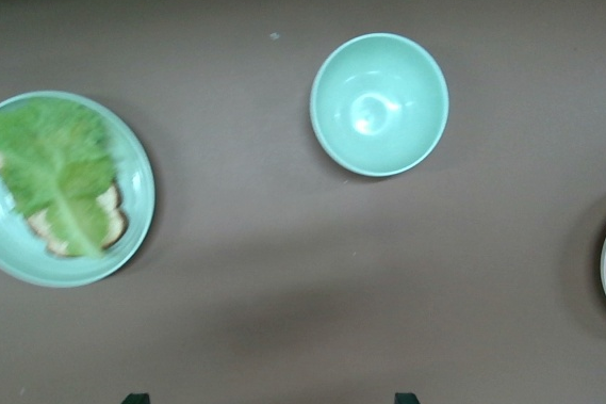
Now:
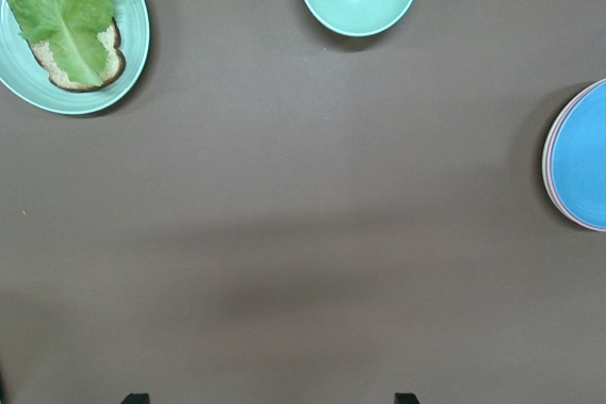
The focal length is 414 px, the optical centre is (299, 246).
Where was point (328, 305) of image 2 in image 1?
out of view
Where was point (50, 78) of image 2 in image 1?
[47, 247]
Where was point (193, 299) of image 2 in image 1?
out of view
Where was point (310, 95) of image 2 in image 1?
[334, 231]
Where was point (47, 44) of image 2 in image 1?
[43, 214]
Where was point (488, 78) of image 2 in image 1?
[526, 191]
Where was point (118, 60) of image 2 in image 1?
[121, 220]
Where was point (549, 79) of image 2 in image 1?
[591, 184]
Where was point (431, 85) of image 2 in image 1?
[466, 206]
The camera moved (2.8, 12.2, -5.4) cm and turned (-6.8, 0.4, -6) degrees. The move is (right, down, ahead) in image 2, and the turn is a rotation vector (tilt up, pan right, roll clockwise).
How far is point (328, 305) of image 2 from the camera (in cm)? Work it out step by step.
In image 1: out of view, so can't triangulate
Depth by eye ~ 59.5 cm
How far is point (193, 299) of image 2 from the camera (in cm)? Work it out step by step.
In image 1: out of view, so can't triangulate
Depth by eye ~ 58.4 cm
